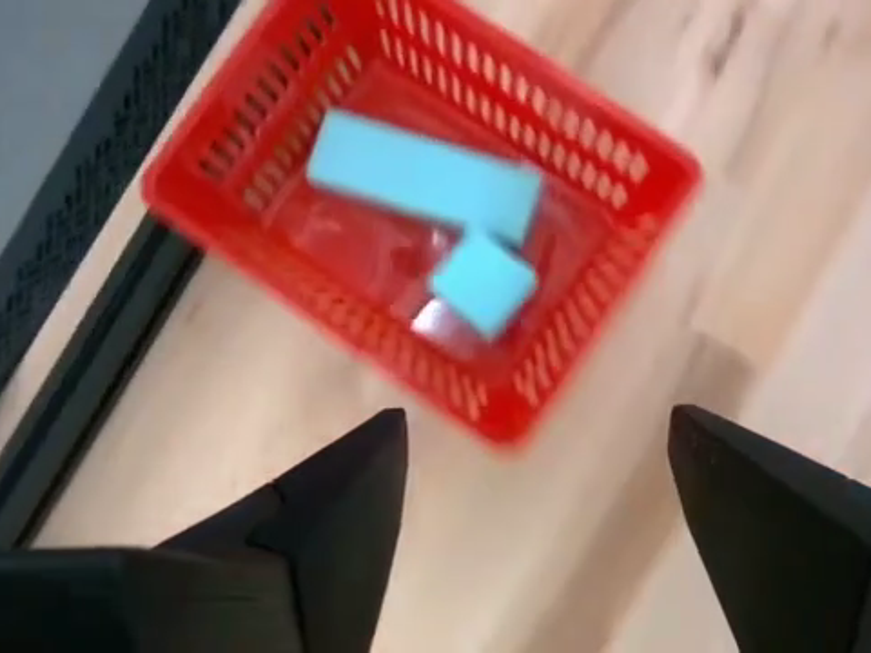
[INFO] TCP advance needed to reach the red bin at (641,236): 0.10 m
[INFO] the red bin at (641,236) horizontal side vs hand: right
